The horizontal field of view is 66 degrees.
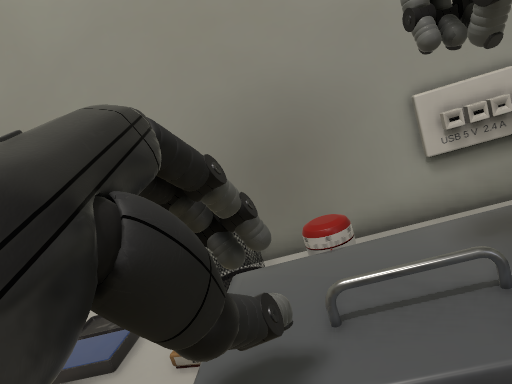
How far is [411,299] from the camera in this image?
0.725 ft

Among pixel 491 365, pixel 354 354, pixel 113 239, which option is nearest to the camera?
pixel 113 239

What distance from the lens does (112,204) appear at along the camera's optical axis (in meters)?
0.08

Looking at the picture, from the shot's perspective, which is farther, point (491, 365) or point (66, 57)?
point (66, 57)

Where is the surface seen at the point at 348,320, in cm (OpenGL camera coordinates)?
(5.1, -7.1, -22.0)

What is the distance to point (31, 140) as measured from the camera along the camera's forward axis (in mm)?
77

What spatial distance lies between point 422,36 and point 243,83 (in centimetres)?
38.2

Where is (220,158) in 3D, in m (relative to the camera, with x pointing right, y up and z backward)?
(-0.053, 0.050, -0.589)

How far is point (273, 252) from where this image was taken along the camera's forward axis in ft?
2.00

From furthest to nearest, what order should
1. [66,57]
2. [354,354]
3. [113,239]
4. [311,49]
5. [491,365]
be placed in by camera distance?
[66,57] → [311,49] → [354,354] → [491,365] → [113,239]

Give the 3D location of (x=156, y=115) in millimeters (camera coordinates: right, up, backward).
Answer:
(-147, 113, -586)

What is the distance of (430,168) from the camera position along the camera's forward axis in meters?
0.56

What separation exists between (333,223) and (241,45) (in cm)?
27.7

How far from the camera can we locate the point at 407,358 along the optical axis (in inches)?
6.94

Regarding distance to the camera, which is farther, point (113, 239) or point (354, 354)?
point (354, 354)

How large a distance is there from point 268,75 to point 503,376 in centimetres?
47.0

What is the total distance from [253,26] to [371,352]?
47.1 centimetres

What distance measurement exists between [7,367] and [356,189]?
1.815 feet

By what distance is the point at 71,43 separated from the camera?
0.58m

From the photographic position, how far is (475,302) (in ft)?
0.66

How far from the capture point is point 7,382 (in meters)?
0.05

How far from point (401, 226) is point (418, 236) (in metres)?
0.29

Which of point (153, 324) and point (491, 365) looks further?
point (491, 365)
